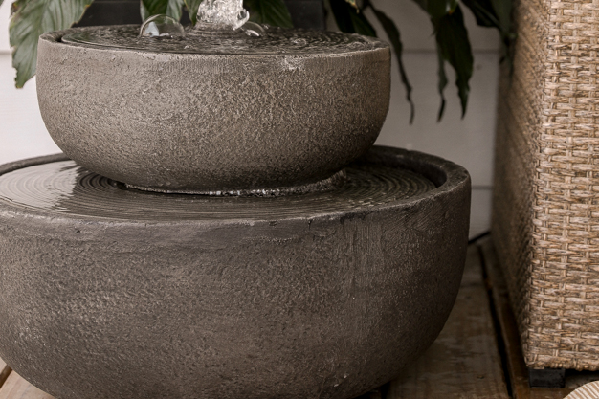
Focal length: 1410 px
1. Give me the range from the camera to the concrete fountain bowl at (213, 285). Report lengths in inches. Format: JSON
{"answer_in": 51.7}
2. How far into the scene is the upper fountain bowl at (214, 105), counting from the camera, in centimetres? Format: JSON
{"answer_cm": 135.3}
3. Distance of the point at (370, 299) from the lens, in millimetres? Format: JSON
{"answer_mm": 1360}
